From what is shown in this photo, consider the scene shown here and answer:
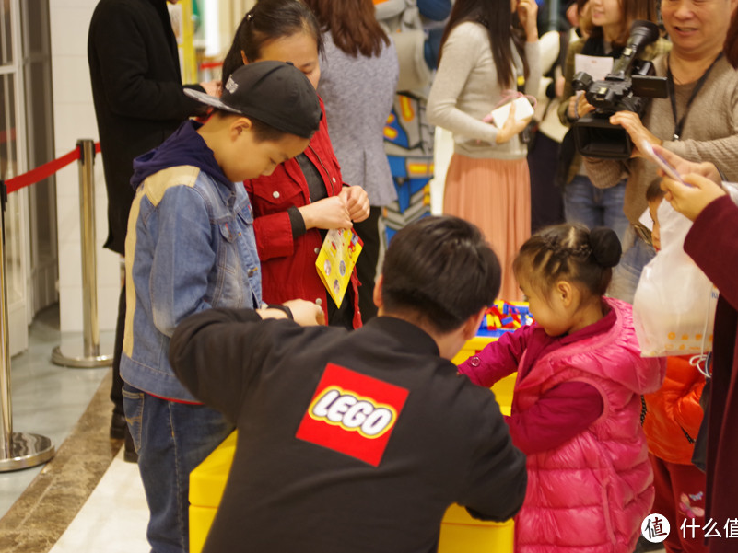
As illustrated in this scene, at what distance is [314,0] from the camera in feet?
11.5

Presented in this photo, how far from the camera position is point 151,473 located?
2162 mm

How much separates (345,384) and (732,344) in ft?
2.69

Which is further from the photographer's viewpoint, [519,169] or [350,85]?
[519,169]

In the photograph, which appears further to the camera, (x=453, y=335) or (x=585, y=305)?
(x=585, y=305)

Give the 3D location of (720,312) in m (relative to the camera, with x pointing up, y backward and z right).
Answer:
(-0.07, -1.82, 0.70)

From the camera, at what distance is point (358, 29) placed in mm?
3528

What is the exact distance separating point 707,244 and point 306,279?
3.87 feet

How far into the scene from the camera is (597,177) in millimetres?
3162

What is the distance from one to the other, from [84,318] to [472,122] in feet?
6.80

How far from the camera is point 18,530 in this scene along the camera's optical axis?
3.01 metres

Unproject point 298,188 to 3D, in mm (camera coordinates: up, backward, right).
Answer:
(239, -2511, -192)

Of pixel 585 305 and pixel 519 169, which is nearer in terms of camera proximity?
pixel 585 305

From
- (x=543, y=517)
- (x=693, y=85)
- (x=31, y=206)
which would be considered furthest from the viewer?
(x=31, y=206)

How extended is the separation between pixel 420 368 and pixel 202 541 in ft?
2.88

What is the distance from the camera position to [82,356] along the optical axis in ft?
15.1

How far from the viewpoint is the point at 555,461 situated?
2.08m

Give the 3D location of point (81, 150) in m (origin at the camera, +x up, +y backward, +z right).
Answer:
(0.58, -4.29, -1.32)

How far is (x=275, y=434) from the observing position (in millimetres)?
1497

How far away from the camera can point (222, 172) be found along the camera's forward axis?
204 centimetres

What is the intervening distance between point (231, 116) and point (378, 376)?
791 mm

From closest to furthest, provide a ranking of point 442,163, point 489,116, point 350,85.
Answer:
point 350,85, point 489,116, point 442,163

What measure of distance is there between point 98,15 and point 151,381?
1.75 metres
